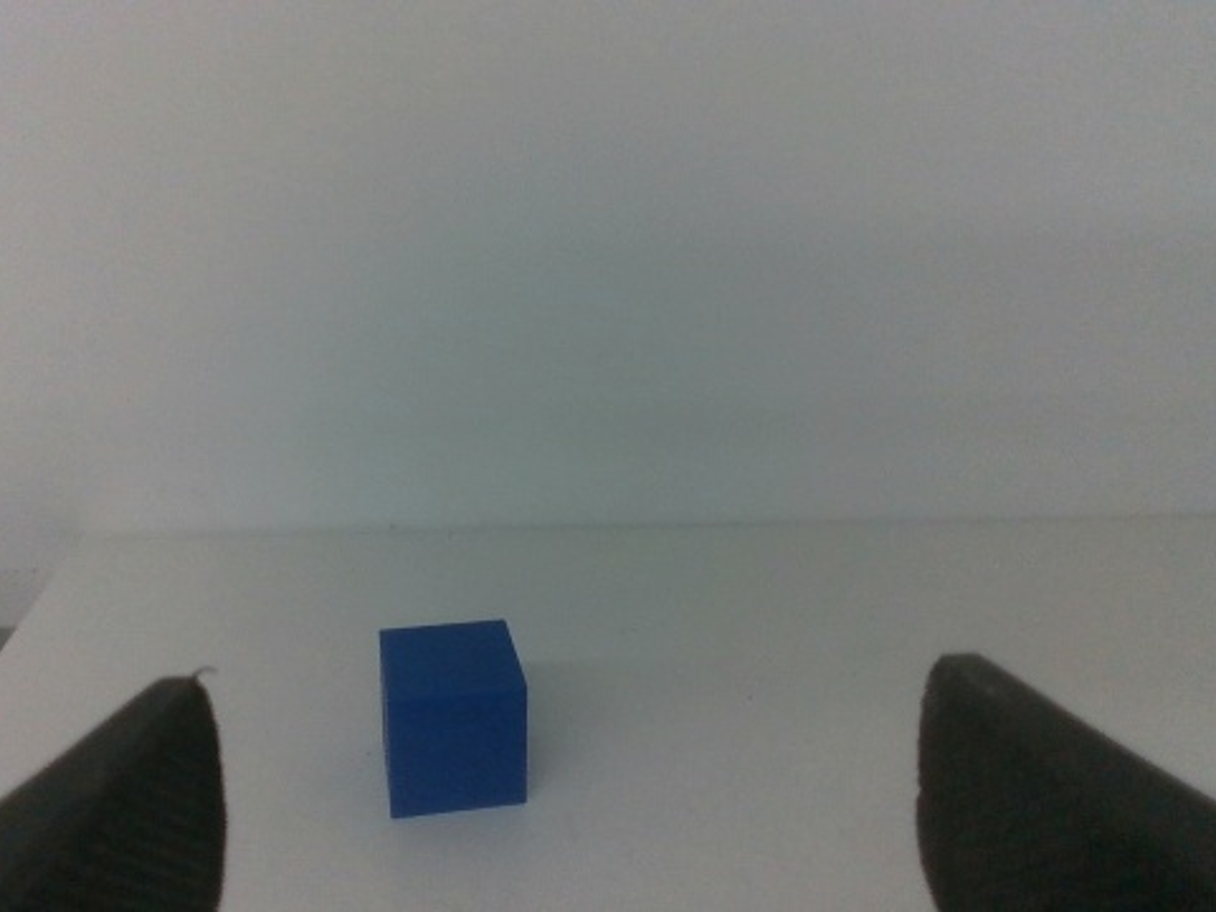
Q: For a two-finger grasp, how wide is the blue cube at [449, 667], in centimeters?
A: 5 centimeters
